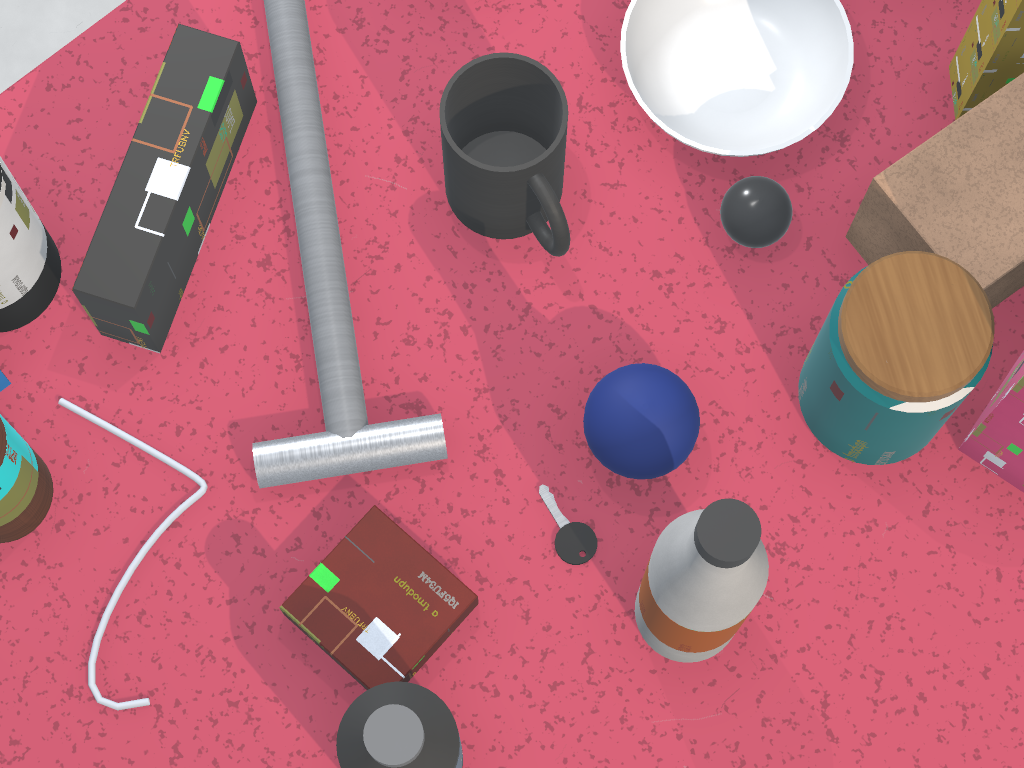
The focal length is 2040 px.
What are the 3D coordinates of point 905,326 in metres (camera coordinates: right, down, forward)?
(0.206, -0.030, 1.065)

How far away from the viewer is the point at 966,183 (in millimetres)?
1137

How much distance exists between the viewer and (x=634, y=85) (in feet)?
4.000

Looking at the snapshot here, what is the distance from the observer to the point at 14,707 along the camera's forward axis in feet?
3.791

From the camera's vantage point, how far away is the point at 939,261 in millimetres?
1075

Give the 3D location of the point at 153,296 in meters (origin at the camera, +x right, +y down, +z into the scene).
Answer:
(-0.204, -0.050, 1.158)

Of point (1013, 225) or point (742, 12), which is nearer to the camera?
point (1013, 225)

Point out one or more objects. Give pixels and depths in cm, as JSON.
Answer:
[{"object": "box", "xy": [379, 603], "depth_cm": 114.4}, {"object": "ball", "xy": [756, 212], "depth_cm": 119.3}]

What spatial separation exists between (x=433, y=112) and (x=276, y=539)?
281 millimetres

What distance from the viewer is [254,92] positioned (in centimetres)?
124.1

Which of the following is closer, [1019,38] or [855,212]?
[1019,38]

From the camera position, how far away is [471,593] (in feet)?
3.758

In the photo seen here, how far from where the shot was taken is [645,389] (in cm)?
113.9

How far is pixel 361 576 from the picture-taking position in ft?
3.766

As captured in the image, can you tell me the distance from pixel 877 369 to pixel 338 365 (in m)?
0.316

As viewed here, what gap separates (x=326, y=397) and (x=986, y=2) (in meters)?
0.441

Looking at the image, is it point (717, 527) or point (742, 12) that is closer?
point (717, 527)

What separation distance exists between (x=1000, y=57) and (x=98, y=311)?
53.4 cm
